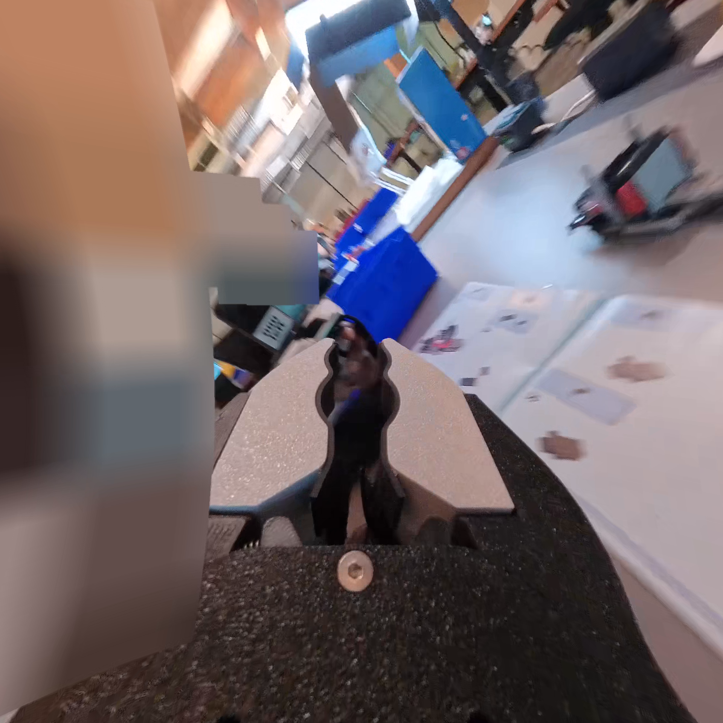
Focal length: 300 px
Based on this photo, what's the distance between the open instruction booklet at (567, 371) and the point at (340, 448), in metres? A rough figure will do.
0.24 meters
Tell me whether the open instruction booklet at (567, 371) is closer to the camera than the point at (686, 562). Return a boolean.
false
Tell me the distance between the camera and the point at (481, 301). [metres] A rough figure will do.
0.34 meters
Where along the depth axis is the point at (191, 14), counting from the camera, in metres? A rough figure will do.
3.21 meters
